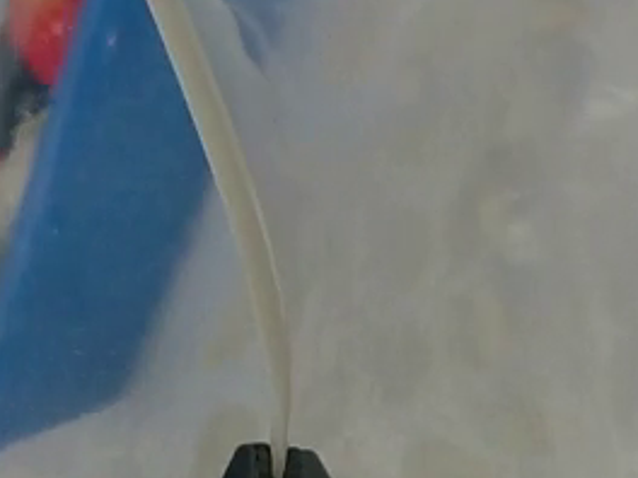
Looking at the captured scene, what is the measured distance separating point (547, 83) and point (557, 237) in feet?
0.188

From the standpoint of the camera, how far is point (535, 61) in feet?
1.202

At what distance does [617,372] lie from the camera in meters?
0.345

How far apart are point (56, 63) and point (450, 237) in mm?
189

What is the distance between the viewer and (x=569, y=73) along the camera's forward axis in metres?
0.358

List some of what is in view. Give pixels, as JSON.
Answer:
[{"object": "zipper", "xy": [230, 179]}]

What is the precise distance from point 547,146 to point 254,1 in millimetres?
135

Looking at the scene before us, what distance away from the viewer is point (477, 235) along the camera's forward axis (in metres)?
0.372

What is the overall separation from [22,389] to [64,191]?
0.370 feet

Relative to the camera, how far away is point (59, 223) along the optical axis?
1.364 ft

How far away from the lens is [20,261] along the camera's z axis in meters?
0.418

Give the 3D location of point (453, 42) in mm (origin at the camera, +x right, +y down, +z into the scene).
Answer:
(53, -77, 386)

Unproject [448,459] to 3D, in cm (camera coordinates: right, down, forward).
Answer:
(5.2, 8.9, 37.5)

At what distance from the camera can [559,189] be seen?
35.8cm

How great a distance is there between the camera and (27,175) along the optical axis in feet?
1.330
